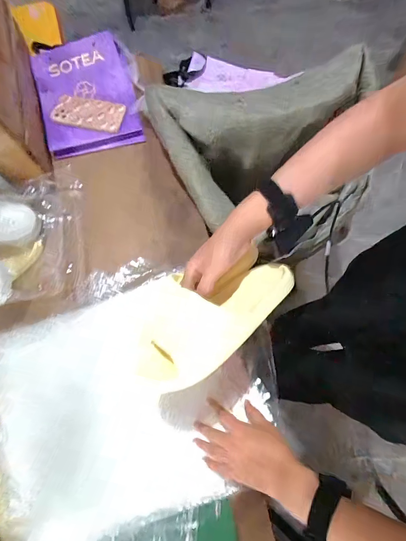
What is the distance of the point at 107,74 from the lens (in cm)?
66.0

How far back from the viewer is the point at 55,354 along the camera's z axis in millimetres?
495

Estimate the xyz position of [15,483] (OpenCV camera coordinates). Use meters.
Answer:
(-0.278, 0.315, 0.422)

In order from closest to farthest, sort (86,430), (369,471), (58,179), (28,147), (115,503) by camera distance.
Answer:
1. (115,503)
2. (86,430)
3. (28,147)
4. (58,179)
5. (369,471)

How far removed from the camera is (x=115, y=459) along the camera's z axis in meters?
0.435

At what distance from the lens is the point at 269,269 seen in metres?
0.421

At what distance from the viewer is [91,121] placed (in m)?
0.623

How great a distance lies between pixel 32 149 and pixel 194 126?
32.0cm

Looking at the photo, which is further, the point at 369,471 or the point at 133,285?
the point at 369,471

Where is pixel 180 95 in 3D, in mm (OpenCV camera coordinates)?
(-46, -361, 587)

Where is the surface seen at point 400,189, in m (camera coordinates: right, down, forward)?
(0.839, -0.344, 1.211)

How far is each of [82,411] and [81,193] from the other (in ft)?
1.365

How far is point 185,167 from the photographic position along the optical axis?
0.576m

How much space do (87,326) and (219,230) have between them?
0.317 metres

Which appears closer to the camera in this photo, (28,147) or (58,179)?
(28,147)

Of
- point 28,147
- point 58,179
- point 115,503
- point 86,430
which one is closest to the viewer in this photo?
point 115,503

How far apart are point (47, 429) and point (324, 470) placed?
40.31 inches

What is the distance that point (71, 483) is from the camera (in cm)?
41.1

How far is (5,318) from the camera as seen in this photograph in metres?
0.525

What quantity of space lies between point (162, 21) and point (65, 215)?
5.088 ft

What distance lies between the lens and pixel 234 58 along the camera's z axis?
1782 millimetres

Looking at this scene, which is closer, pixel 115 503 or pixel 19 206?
pixel 115 503

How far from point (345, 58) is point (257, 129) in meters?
0.277
